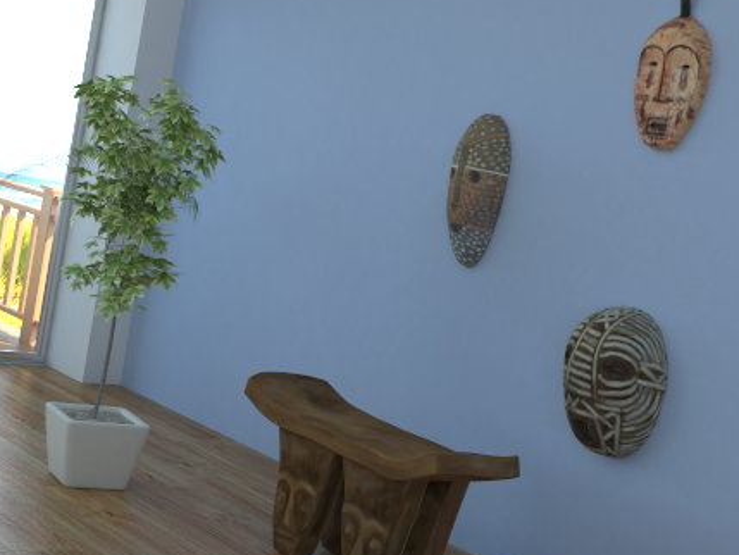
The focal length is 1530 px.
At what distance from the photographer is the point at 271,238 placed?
632 cm

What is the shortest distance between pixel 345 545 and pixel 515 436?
0.81 meters

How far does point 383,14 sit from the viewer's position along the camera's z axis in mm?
5853

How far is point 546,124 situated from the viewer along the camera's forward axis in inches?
201

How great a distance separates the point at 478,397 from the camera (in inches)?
207

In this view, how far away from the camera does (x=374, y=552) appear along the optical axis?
447 cm

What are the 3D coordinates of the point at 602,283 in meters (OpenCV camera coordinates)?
(0.73, 0.02, 4.86)

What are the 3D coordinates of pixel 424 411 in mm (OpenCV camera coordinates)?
(194, 471, 5480)

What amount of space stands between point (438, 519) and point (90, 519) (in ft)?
3.64

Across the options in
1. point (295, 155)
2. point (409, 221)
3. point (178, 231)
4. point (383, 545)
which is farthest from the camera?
point (178, 231)

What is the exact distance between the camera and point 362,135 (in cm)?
589

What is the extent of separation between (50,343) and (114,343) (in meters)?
0.41

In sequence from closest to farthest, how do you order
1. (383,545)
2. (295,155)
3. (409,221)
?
(383,545)
(409,221)
(295,155)

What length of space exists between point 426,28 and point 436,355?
1.22 meters

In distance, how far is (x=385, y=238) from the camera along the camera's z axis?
5.73 m

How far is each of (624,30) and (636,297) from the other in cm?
86

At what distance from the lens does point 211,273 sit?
6.66m

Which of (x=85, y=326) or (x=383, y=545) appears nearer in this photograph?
(x=383, y=545)

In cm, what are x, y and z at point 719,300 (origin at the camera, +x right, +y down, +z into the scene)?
(102, 6, 450)

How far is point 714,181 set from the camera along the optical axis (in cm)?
454

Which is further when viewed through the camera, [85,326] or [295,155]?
[85,326]

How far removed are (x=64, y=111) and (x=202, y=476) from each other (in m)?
2.35

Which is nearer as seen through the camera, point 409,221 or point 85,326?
point 409,221
